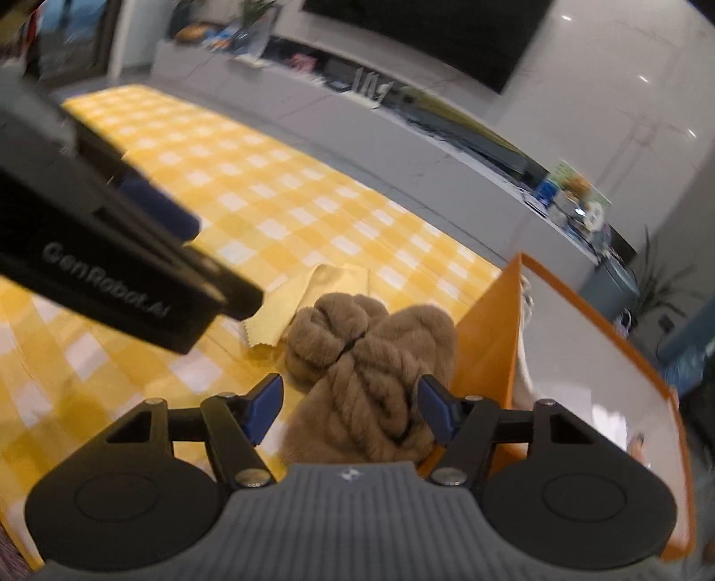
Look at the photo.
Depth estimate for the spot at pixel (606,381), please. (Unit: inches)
It's 11 inches away.
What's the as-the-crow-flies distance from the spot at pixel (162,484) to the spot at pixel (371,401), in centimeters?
16 centimeters or so.
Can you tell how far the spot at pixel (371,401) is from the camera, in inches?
8 inches from the camera.
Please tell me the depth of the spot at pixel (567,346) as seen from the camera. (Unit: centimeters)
Approximately 29 centimeters.
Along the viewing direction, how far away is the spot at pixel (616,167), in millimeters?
It's roughly 1226 millimeters from the lens.
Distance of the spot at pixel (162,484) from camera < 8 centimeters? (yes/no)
yes
